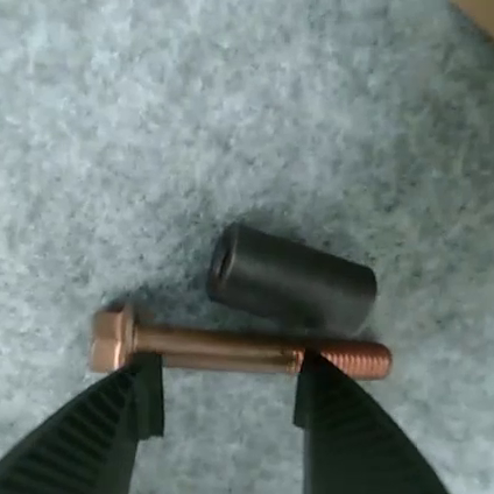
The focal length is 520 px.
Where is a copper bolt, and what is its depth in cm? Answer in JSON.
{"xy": [119, 337], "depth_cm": 11.7}
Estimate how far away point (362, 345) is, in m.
0.135
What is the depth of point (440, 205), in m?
0.123
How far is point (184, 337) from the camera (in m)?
0.127
